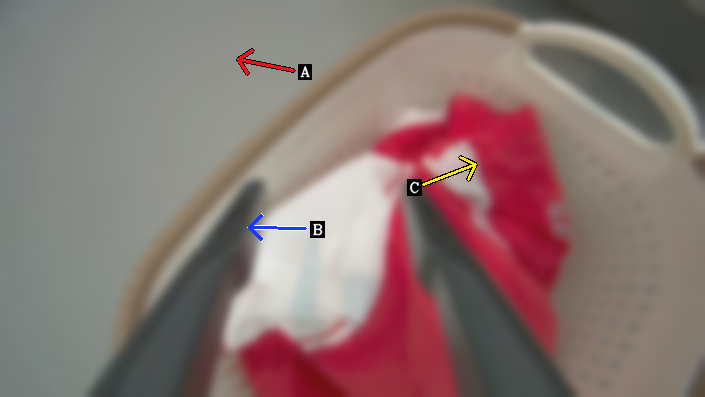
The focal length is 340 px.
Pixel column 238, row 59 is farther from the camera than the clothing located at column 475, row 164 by 12 centimeters.
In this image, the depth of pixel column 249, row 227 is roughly 9 centimeters.
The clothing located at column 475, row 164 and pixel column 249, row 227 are 20 centimeters apart.
